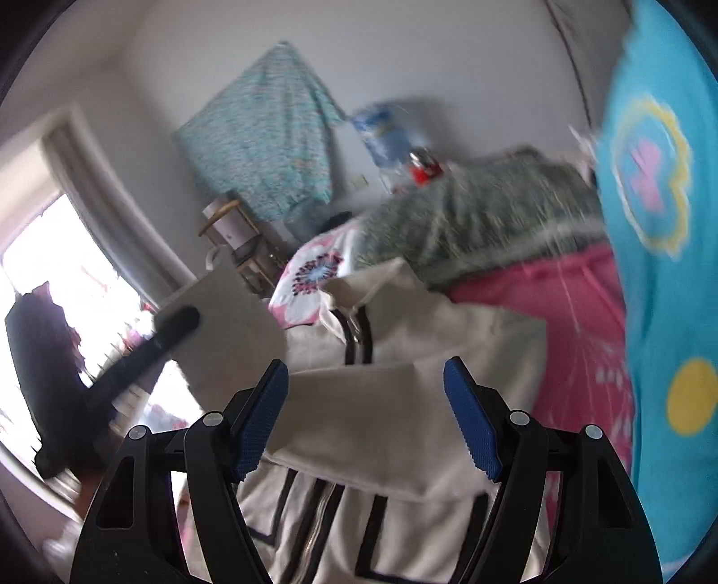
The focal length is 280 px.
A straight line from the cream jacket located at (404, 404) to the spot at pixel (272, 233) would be 7 feet long.
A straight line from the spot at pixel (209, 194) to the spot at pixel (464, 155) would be 6 feet long.
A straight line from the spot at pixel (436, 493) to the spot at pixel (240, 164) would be 7 feet long.
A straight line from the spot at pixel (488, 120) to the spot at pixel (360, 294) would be 5 feet long.
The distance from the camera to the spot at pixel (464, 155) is 5 feet.
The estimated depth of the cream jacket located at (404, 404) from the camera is 1 foot.
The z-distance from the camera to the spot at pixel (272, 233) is 7 feet.
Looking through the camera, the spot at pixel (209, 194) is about 6 feet away.
